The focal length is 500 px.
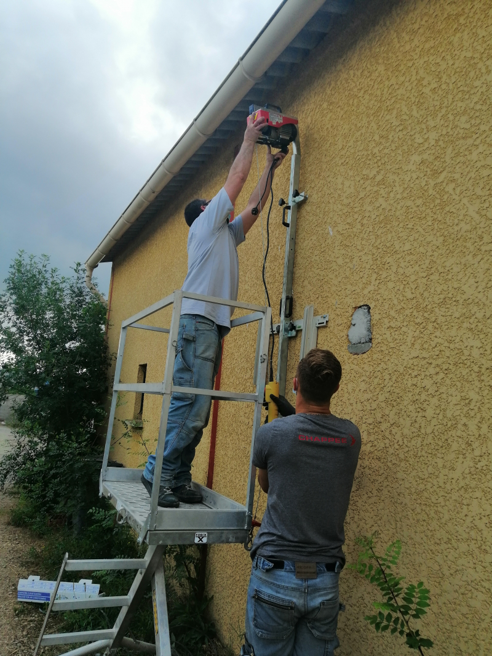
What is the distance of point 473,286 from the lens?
182cm

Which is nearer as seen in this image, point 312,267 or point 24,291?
point 312,267

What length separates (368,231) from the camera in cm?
241

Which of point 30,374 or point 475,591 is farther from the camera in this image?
point 30,374

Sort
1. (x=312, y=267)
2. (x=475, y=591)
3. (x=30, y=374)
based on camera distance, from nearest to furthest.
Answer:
(x=475, y=591)
(x=312, y=267)
(x=30, y=374)

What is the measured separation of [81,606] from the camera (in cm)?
276

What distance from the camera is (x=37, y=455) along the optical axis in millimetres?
7703

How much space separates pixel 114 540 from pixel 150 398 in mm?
1483

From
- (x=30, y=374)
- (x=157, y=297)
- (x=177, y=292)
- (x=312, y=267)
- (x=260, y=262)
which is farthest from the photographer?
(x=30, y=374)

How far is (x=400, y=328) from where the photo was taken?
2.12 metres

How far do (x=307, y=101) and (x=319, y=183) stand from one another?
2.24 ft

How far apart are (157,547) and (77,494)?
3767mm

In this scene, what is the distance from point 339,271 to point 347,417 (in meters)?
0.75

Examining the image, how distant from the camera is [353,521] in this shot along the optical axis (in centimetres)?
220

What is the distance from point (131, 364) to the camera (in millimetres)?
6922

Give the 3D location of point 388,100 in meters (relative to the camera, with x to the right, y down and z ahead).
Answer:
(0.69, -1.11, 2.43)

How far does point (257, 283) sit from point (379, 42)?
1.63 metres

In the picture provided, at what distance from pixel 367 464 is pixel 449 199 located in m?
1.15

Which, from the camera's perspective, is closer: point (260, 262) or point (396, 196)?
point (396, 196)

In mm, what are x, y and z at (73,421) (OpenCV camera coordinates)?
(-2775, 1494, 8039)

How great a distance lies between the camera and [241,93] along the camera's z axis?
369 centimetres

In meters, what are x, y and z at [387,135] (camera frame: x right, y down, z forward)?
(0.68, -0.92, 2.40)

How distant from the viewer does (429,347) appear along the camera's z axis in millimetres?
1964
